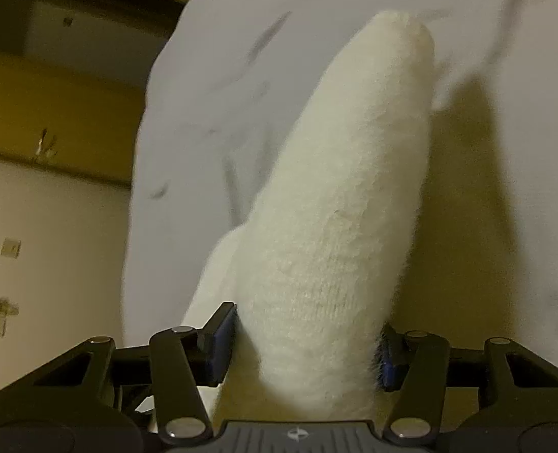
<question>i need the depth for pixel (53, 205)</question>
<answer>~65.6 inches.</answer>
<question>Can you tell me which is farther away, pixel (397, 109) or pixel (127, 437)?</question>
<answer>Pixel (397, 109).</answer>
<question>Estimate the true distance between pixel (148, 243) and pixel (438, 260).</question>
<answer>~27.0 inches.</answer>
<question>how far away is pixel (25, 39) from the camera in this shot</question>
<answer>~88.3 inches.</answer>
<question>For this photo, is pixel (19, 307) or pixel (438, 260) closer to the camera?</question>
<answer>Pixel (438, 260).</answer>
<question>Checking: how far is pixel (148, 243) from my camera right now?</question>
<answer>~31.0 inches.</answer>
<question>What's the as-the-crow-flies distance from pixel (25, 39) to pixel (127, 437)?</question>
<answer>~130.9 inches.</answer>
